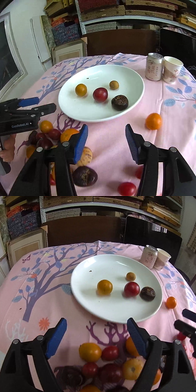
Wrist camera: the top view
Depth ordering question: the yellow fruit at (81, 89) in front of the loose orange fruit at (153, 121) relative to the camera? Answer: No
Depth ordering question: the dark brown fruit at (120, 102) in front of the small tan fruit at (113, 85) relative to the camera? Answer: Yes
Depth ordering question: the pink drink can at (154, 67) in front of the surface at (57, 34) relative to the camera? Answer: Yes
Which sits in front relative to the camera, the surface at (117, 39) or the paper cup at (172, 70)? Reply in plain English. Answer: Measured from the camera, the closer of the surface at (117, 39) and the paper cup at (172, 70) is the paper cup at (172, 70).
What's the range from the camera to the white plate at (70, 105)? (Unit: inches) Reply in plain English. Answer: The camera sees the white plate at (70, 105) at a depth of 10.3 in.
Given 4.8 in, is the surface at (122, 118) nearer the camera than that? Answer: No
